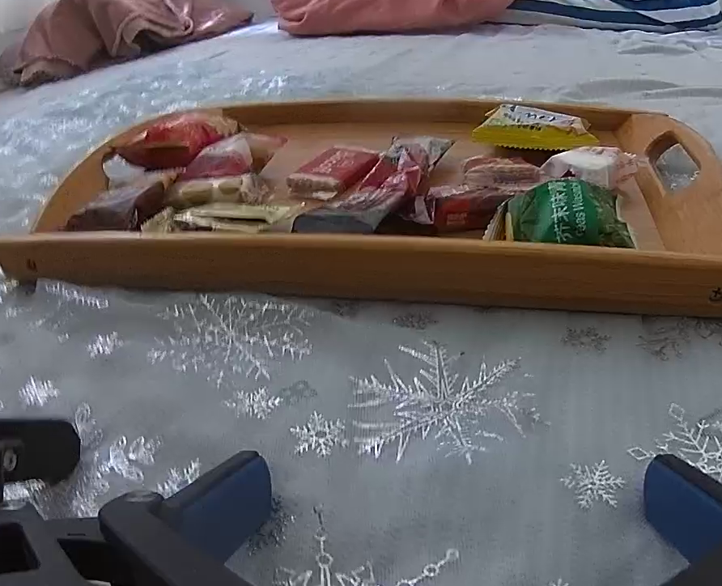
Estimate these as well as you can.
* **sensor-to-tray at (x=384, y=273) distance (centimetres):** 23.4
* **the spot at pixel (x=647, y=61) depth (from camera) (centimetres):** 77.4
* **distance from camera to the spot at pixel (x=617, y=221) (centimetres):** 23.1
* **depth at the spot at pixel (x=252, y=477) (centimetres):** 12.8
